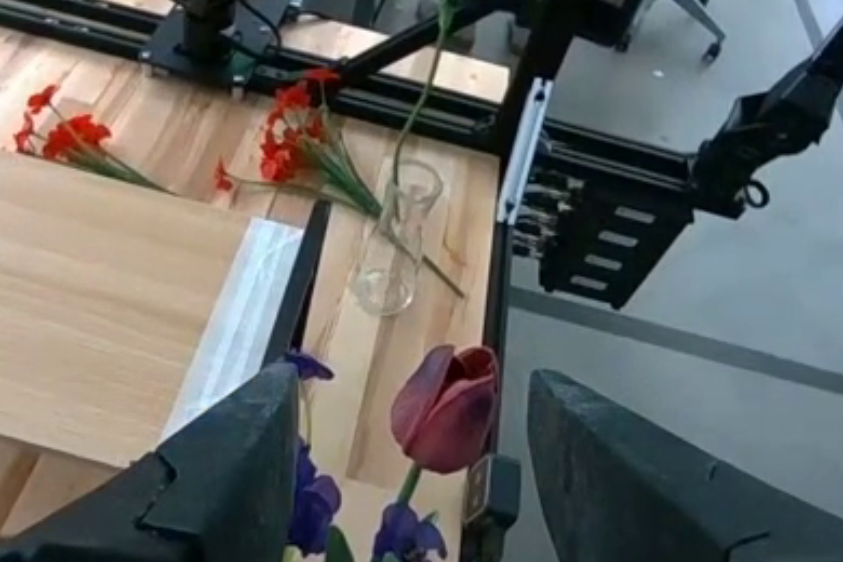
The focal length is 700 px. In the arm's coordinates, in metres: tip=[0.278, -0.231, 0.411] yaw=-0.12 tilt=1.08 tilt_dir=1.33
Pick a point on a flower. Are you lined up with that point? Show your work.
Flower: at (409, 537)
Going straight down, the gripper lands: below the picture
Gap right in the picture ~ 0.039 m
Gap up in the picture ~ 0.037 m
Picture right, in the arm's axes = (cos(yaw), sin(yaw)) = (cos(-0.12), sin(-0.12)) = (0.993, -0.120)
Picture up, in the arm's axes = (-sin(yaw), cos(yaw)) = (0.120, 0.993)
Move = gap right * picture right + gap up * picture up = 0.039 * (0.993, -0.120) + 0.037 * (0.120, 0.993) = (0.043, 0.032) m
Goal = tip + move = (0.278, -0.231) + (0.043, 0.032) = (0.321, -0.199) m
Length of the move = sqrt(0.043**2 + 0.032**2) = 0.054 m
Lined up (within 0.02 m)? 0.054 >= 0.02, so no
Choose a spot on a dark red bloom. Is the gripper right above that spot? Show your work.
Dark red bloom: at (448, 396)
Going straight down, the gripper lands: below the picture
Gap right in the picture ~ 0.042 m
Gap up in the picture ~ 0.070 m
Picture right, in the arm's axes = (cos(yaw), sin(yaw)) = (cos(-0.12), sin(-0.12)) = (0.993, -0.120)
Picture up, in the arm's axes = (-sin(yaw), cos(yaw)) = (0.120, 0.993)
Move = gap right * picture right + gap up * picture up = 0.042 * (0.993, -0.120) + 0.070 * (0.120, 0.993) = (0.050, 0.064) m
Goal = tip + move = (0.278, -0.231) + (0.050, 0.064) = (0.328, -0.167) m
Length of the move = sqrt(0.050**2 + 0.064**2) = 0.081 m
Lined up (within 0.02 m)? 0.081 >= 0.02, so no
